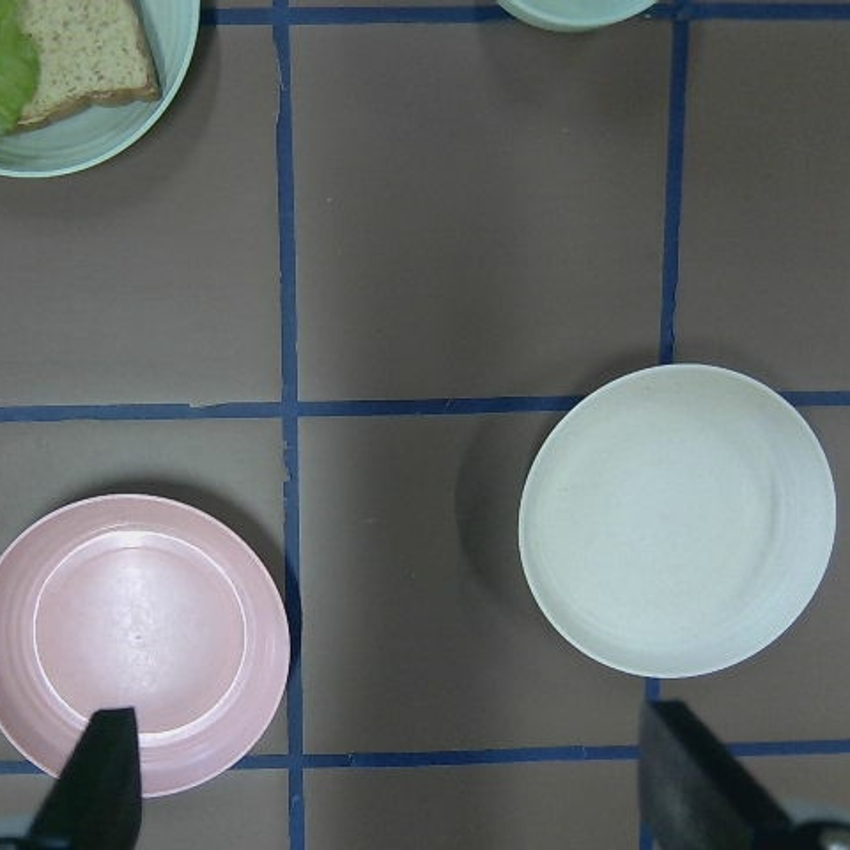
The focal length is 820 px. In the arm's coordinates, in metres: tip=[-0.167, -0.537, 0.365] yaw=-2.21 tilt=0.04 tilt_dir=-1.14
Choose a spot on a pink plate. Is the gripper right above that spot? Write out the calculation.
Pink plate: pixel (128, 601)
Where the gripper would land: (332, 472)
Gap right in the image: about -0.137 m
Gap up in the image: about -0.083 m
Image right, in the arm's axes = (cos(yaw), sin(yaw)) = (cos(-2.21), sin(-2.21)) = (-0.597, -0.803)
Image up, in the arm's axes = (-sin(yaw), cos(yaw)) = (0.803, -0.597)
Move = gap right * image right + gap up * image up = -0.137 * (-0.597, -0.803) + (-0.083) * (0.803, -0.597) = (0.015, 0.160) m
New position = tip + move = (-0.167, -0.537) + (0.015, 0.160) = (-0.152, -0.377) m
Distance to move = sqrt(0.015^2 + 0.160^2) = 0.161 m
Lined up (within 0.02 m)? 0.161 >= 0.02, so no
